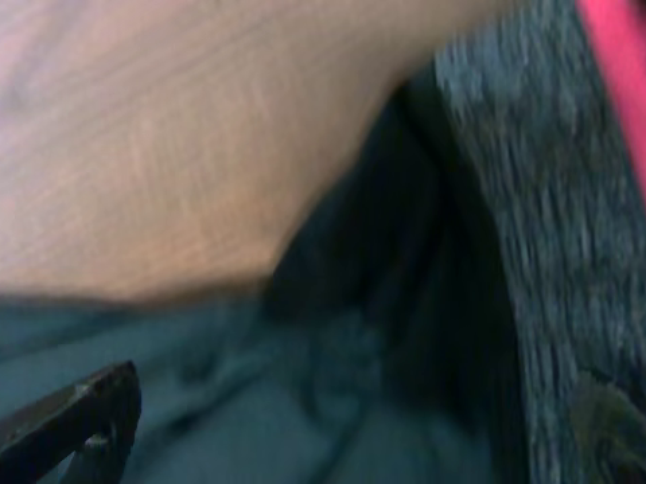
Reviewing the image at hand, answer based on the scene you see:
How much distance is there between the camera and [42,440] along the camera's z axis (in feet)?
0.23

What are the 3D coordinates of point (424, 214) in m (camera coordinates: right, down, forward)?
(0.035, -0.010, 0.149)

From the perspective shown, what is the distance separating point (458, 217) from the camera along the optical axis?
14.2 centimetres

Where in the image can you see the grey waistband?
[536, 230]

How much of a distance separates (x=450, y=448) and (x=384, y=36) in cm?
14.8

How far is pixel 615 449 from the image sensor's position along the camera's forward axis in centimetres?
7.6

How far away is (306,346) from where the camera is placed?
168 mm

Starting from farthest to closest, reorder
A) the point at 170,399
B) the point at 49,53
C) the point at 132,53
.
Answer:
1. the point at 49,53
2. the point at 132,53
3. the point at 170,399

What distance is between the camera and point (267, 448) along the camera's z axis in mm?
173

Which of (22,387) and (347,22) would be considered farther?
(22,387)

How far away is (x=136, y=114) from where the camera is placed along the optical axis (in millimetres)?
218

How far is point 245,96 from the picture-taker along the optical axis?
0.621 ft

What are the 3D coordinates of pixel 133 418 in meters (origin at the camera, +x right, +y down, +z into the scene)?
(-0.041, 0.038, 0.098)

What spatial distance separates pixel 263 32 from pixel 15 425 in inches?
6.62

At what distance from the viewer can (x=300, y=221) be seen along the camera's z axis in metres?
0.17

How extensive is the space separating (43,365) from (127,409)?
175mm

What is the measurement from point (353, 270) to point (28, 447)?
108 millimetres

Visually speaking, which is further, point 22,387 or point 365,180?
point 22,387
